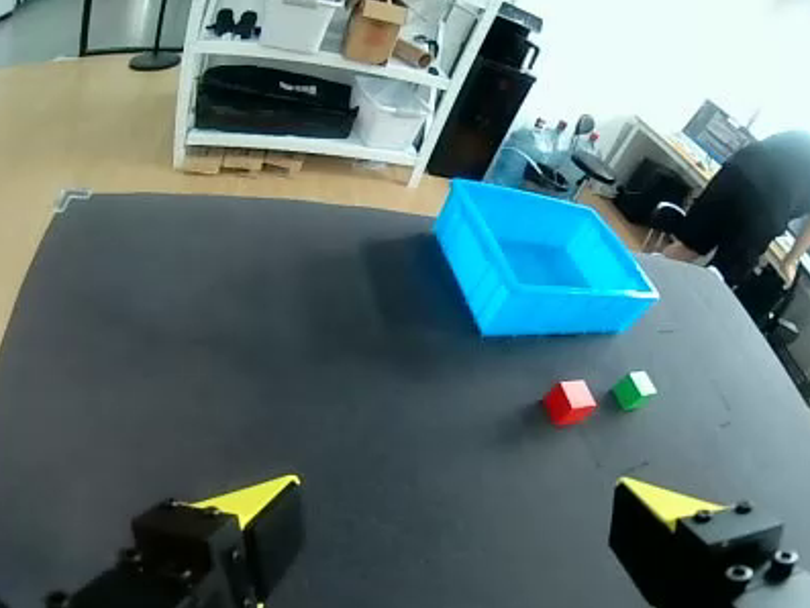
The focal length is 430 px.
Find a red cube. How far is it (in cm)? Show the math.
Position in the image: (570, 402)
Edges: (544, 410), (593, 394)
Size in pixels = sqrt((593 - 544)^2 + (410 - 394)^2) = 52 px
Physical size: about 4.6 cm
Depth = focal length * physical size / size in pixels = 430 * 4.6 / 52 = 38.0 cm
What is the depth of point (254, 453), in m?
0.249
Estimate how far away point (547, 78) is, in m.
2.060
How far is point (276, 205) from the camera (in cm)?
41.5
